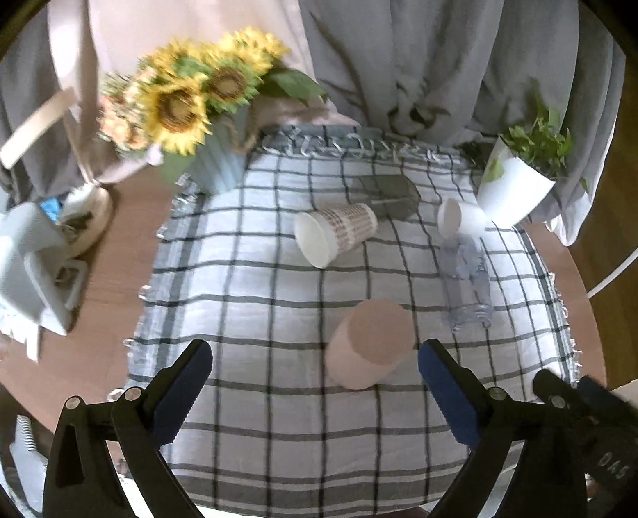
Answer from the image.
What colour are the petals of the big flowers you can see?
Yellow
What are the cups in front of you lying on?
A checked cloth on a table
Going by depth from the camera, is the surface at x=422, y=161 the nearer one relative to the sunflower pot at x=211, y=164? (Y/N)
N
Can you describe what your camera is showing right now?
Several cups lie on a fringed checked cloth on a wooden table, with a bunch of sunflowers and a potted green plant near the curtains behind, and dark gripper arms in the foreground.
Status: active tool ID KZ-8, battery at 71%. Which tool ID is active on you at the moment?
The active tool ID is KZ-8.
